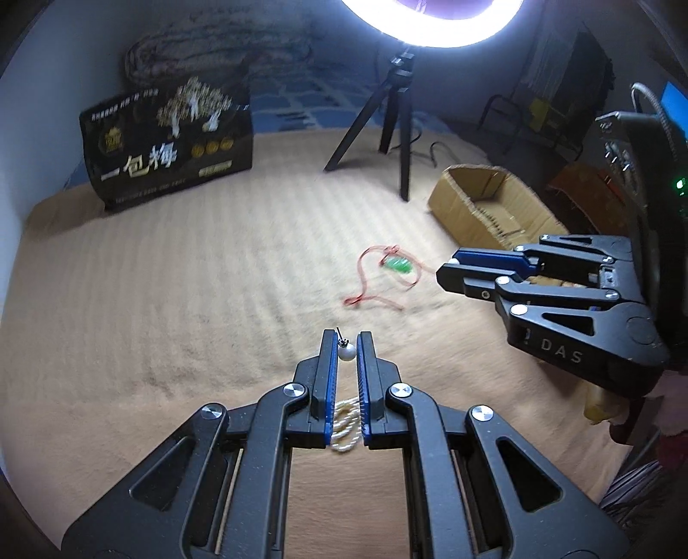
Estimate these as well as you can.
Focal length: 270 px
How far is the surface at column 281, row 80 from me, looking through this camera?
Close to 72.3 centimeters.
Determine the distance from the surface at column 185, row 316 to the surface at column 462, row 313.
Roughly 26.7 centimeters.
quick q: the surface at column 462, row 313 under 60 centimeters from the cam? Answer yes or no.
yes
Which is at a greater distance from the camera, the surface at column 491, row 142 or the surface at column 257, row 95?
I think the surface at column 491, row 142.
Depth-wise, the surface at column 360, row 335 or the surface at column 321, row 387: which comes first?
That's the surface at column 321, row 387.
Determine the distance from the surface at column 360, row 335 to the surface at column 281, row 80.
Estimated: 94.5 centimeters.
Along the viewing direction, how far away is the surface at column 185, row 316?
Maybe 20.4 centimeters.
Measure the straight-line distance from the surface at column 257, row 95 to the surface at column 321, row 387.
Looks like 78.3 centimeters.
